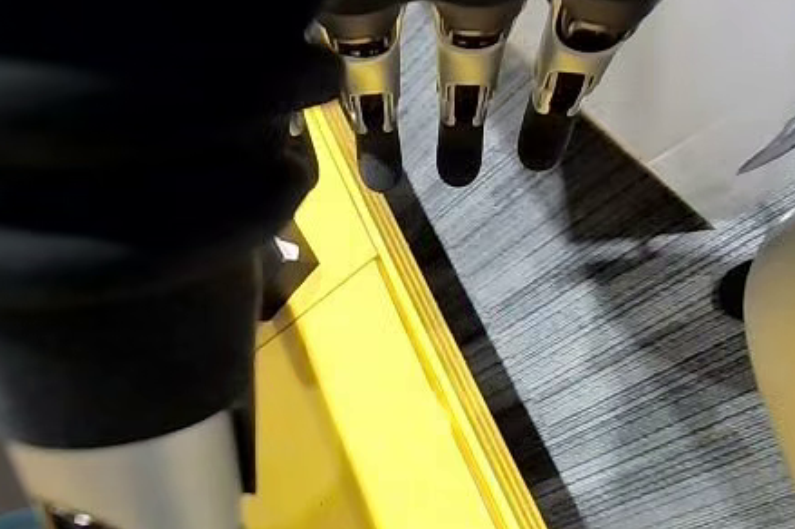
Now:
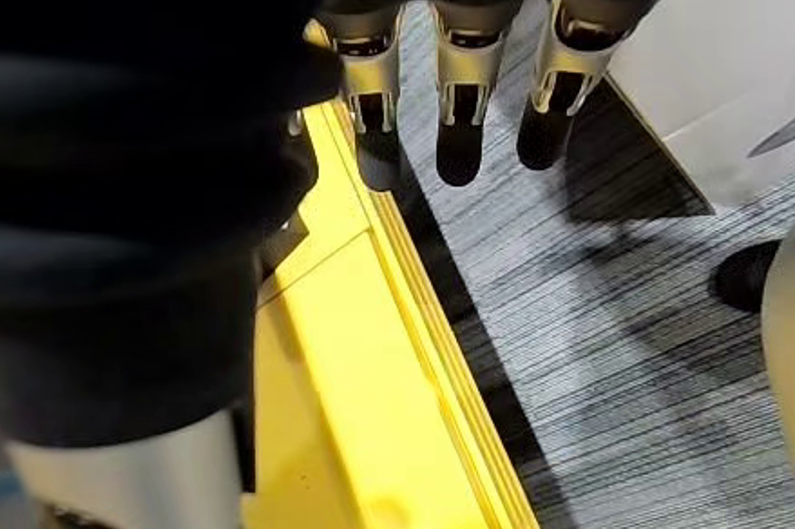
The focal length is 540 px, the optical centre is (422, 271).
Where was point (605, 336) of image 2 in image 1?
[614, 352]
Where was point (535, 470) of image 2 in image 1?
[551, 489]
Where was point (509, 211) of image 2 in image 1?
[513, 233]
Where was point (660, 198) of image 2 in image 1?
[660, 215]
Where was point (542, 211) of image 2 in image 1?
[545, 231]
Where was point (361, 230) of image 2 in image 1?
[369, 259]
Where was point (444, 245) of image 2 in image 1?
[451, 269]
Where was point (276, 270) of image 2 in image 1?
[288, 300]
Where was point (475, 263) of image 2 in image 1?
[482, 286]
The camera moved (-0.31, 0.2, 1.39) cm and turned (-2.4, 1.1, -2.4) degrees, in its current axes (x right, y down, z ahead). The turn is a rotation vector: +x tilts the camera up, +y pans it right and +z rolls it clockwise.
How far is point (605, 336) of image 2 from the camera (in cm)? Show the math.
In image 1: (614, 352)
Lens distortion: small
With the camera's turn undone = (614, 352) rotated by (2.4, -1.1, 2.4) degrees = (598, 336)
Disparity in x = 598 - 605 = -7 px, too small to triangulate
Depth by eye ≈ 58.2 cm
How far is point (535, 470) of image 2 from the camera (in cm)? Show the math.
In image 1: (551, 489)
Lens distortion: small
With the camera's turn undone = (551, 489) rotated by (2.4, -1.1, 2.4) degrees = (530, 467)
Disparity in x = 530 - 535 = -5 px, too small to triangulate
Depth by eye ≈ 63.0 cm
